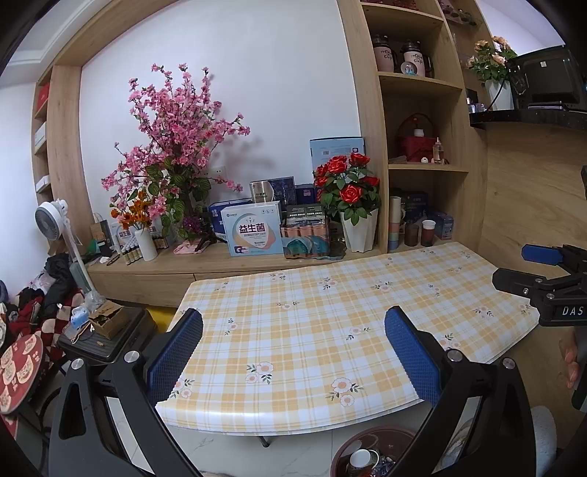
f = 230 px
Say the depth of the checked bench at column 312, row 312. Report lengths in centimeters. 61.2 centimeters
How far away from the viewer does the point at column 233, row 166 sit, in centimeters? 119.6 centimeters
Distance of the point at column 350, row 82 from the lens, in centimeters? 94.9 centimeters
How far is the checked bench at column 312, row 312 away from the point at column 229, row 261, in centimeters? 57.6 centimeters
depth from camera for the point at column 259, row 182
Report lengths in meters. 1.043 meters
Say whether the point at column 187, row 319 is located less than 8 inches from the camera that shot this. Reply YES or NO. YES
